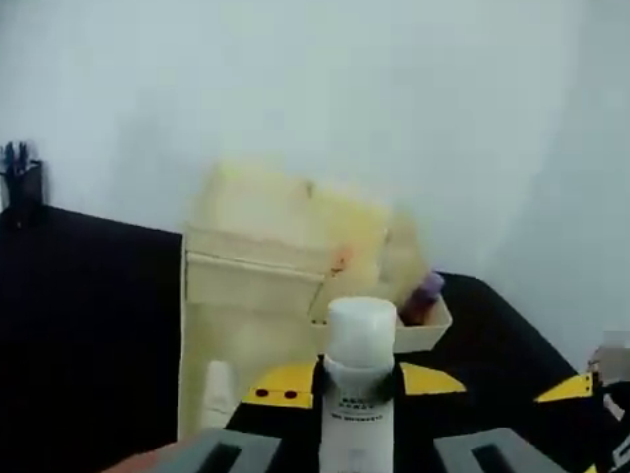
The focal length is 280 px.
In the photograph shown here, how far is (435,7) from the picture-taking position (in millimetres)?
331

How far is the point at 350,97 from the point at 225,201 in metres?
0.260

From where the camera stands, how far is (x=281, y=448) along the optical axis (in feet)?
0.178

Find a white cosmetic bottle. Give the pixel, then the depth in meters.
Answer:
(359, 324), 0.104 meters

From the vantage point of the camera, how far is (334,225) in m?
0.383

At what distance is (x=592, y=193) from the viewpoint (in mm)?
402

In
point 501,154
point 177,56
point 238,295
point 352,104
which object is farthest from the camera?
point 501,154

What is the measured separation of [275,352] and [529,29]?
78.0 centimetres

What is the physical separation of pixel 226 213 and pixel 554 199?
2.357 feet

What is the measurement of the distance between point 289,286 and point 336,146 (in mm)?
267

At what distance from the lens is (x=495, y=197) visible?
0.569m

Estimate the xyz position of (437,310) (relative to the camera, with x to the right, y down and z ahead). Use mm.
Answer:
(175, 108, 369)

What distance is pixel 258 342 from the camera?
27.9cm

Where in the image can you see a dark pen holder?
[17,181]

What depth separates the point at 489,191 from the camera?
556 millimetres

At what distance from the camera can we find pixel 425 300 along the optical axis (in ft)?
1.170

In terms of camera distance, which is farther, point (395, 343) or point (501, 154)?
point (501, 154)

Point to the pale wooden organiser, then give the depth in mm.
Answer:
(289, 230), 263 mm

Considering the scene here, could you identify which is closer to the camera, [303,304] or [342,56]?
[303,304]

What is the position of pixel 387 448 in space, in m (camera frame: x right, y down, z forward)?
(0.031, 0.103, 0.105)

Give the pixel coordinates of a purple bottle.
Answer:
[423,298]
